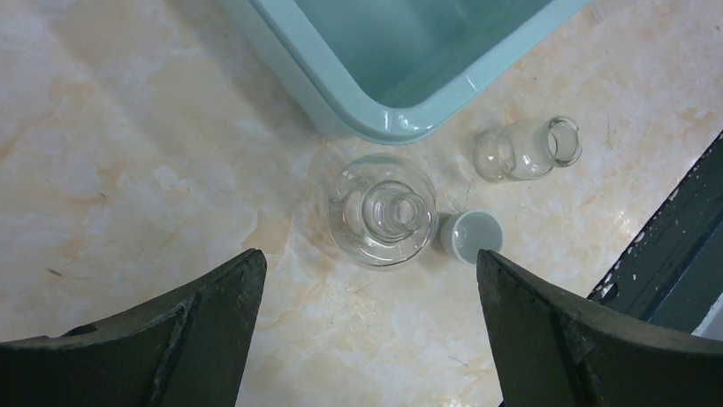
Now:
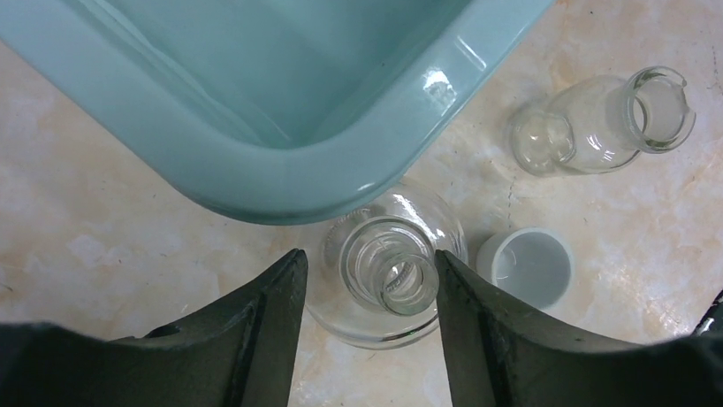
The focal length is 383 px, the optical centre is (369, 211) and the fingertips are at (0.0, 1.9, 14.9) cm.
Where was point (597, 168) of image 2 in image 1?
[527, 176]
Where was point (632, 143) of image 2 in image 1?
[548, 161]
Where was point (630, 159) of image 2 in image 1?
[547, 172]
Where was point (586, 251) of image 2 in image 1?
[514, 239]
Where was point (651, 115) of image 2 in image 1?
[560, 145]
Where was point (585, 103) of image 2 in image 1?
[522, 133]
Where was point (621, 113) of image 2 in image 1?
[542, 142]
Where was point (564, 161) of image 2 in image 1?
[507, 172]
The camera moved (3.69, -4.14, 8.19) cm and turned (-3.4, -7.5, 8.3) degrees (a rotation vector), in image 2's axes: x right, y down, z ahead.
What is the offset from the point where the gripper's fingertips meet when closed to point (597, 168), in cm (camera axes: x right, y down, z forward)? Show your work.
In image 1: (527, 176)
Lens distortion: small
Corrected for the turn = (527, 176) rotated by (3.4, 7.5, -8.3) degrees = (582, 122)
Parallax in y = 122 - 168 = -46 px
Pixels from centre = 122 - 211 = -89 px
Depth = (focal length * move down - pixels from centre * move ahead) / parallax = (383 * (-4.14) - (-89) * 8.19) / (-46) = (-1585.62 - (-728.91)) / (-46) = -856.71 / (-46) = 18.6 cm
Right of the camera = (x - centre x) * depth / focal length = (597 - 369) * 18.6 / 383 = 11.1 cm
Down from the camera = (y - centre y) * depth / focal length = (168 - 211) * 18.6 / 383 = -2.1 cm
Offset = (right, down, depth) - fingertips = (11.1, -2.1, 18.6) - (0.0, 1.9, 14.9) = (11.1, -4.0, 3.7) cm
Between the fingers? no
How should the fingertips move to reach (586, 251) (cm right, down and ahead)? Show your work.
In image 1: (514, 239)
Lens distortion: small
Corrected for the turn = (514, 239) rotated by (3.4, 7.5, -8.3) degrees = (575, 191)
Parallax in y = 191 - 251 = -60 px
Pixels from centre = 191 - 211 = -20 px
Depth = (focal length * move down - pixels from centre * move ahead) / parallax = (383 * (-4.14) - (-20) * 8.19) / (-60) = (-1585.62 - (-163.8)) / (-60) = -1421.82 / (-60) = 23.7 cm
Right of the camera = (x - centre x) * depth / focal length = (586 - 369) * 23.7 / 383 = 13.4 cm
Down from the camera = (y - centre y) * depth / focal length = (251 - 211) * 23.7 / 383 = 2.5 cm
Offset = (right, down, depth) - fingertips = (13.4, 2.5, 23.7) - (0.0, 1.9, 14.9) = (13.4, 0.6, 8.8) cm
Between the fingers? no
